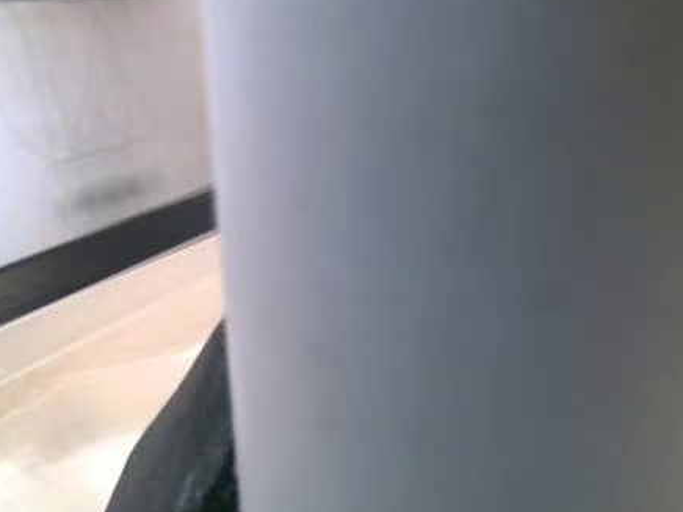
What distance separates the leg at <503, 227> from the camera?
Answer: 4.4 centimeters
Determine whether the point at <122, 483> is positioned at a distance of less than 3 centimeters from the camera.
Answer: Nope
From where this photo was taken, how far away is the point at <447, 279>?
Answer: 4.7 centimeters
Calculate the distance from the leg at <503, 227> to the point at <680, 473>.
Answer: 2.9 centimeters
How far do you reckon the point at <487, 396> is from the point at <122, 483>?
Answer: 4.2 centimeters
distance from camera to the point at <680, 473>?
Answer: 5.4 centimeters
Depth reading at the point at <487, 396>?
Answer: 4.9 centimeters
